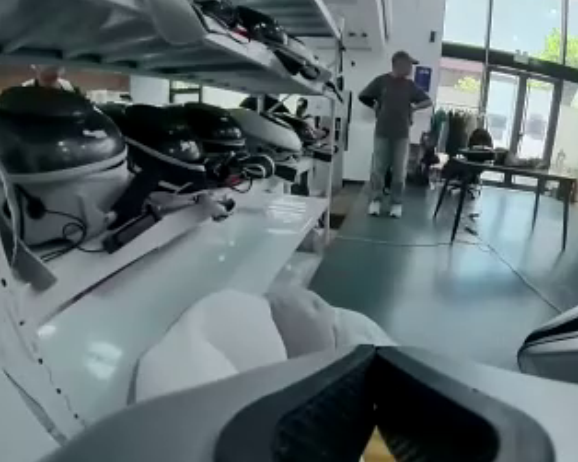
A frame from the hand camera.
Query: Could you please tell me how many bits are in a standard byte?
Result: Eight bits
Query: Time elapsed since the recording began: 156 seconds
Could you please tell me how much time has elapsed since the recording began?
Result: 156 seconds
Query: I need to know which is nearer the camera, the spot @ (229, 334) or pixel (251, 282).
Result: the spot @ (229, 334)
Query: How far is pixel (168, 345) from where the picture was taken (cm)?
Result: 50.6 centimetres
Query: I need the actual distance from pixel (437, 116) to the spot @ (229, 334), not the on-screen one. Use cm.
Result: 475.4 centimetres
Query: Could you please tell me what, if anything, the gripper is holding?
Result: Nothing that can be clearly seen
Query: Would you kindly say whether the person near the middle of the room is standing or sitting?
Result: The person is standing upright.
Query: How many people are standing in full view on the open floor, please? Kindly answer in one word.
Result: One
